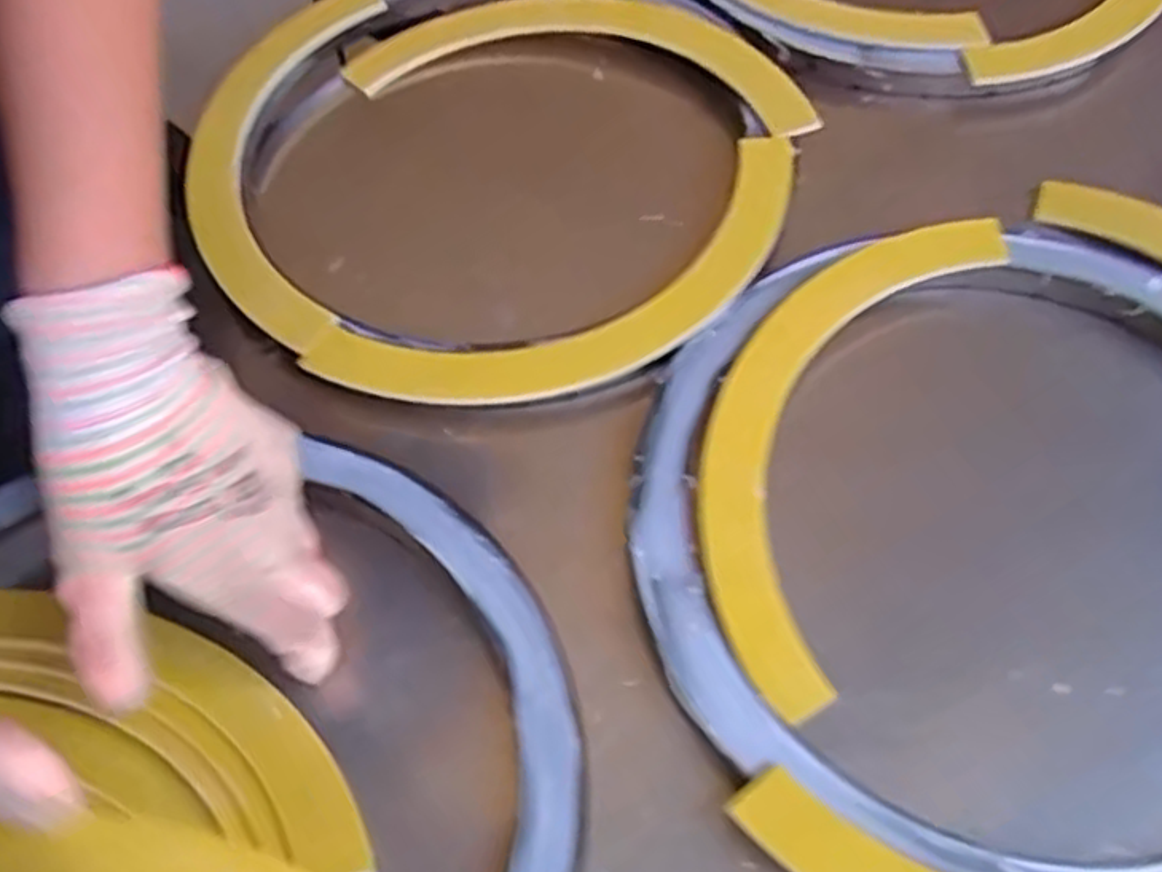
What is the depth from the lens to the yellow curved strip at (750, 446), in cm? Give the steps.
Edge pixels: (985, 220), (787, 722)
Real size across the view ≈ 25.5 cm
Size in the image = √((985 − 787)² + (722 − 220)²) = 540 px
Focal length ≈ 990 px
Distance = focal length × real size ÷ size in the image = 990 × 25.5 ÷ 540 = 46.8 cm
